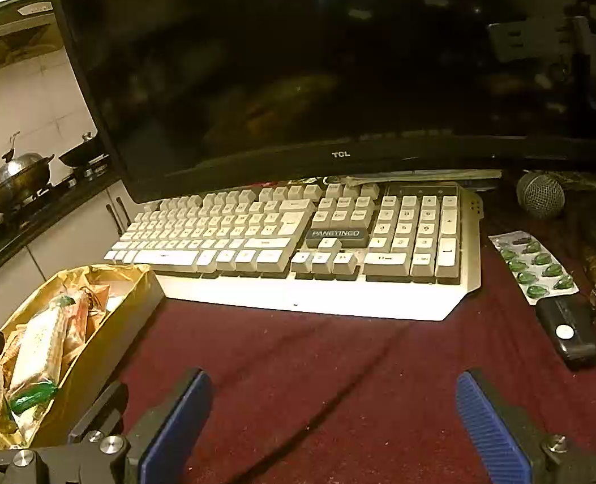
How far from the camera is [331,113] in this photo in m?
0.344

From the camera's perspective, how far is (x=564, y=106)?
0.242 m

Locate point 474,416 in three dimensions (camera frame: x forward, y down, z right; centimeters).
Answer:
(8.6, 5.3, 5.3)

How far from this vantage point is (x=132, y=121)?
0.437 m

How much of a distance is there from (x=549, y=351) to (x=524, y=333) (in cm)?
2.1

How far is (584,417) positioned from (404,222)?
208mm

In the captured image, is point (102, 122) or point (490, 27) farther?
point (102, 122)

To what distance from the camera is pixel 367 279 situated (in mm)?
271

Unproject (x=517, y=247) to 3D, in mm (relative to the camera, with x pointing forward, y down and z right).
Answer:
(262, 1, 191)

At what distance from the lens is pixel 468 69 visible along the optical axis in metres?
0.266

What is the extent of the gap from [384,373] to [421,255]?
0.098 m

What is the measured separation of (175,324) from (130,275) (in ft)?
0.314

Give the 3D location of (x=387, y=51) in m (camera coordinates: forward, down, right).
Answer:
(0.285, -0.181, 0.078)

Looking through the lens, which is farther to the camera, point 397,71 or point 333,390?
point 397,71

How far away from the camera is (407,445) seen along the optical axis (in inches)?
5.89

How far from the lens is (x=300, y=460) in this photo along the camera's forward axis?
159 mm

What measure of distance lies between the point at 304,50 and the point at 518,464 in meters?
0.356

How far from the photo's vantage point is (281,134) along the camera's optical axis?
37.7 cm

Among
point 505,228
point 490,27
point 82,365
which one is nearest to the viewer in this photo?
point 490,27

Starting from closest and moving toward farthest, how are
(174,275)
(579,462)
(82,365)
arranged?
(579,462) → (82,365) → (174,275)

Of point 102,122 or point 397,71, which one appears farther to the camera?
point 102,122

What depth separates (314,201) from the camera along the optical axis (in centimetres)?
36.3

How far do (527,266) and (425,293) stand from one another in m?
0.092
